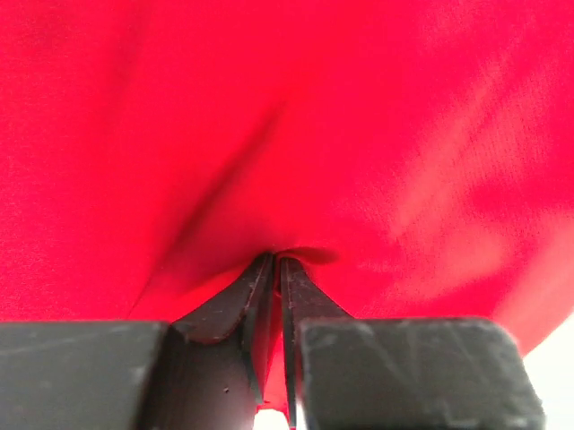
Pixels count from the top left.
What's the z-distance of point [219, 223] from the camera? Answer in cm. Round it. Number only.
13
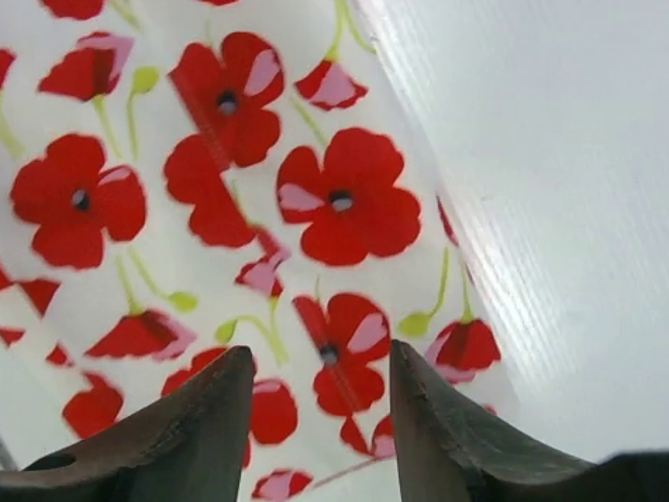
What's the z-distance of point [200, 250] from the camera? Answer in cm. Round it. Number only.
27
